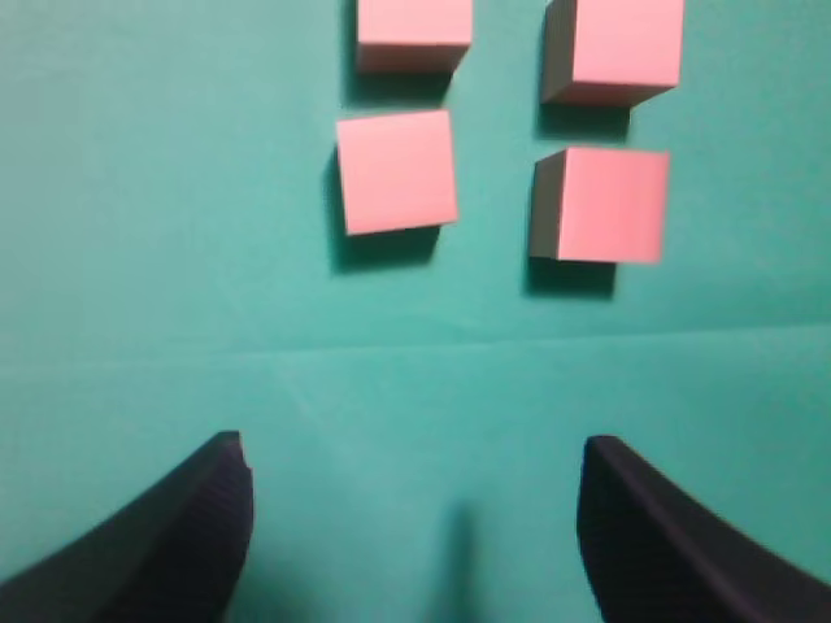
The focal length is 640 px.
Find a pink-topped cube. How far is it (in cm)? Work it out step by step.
Location: (396, 156)
Edges: (392, 114), (403, 229)
Apparent span = sqrt((403 - 392)^2 + (229 - 114)^2) = 116 px
Real span ≈ 3.0 cm
Depth = focal length * real span / apparent span = 640 * 3.0 / 116 = 16.6 cm
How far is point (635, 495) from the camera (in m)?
0.095
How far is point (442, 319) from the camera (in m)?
0.203
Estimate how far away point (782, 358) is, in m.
0.215
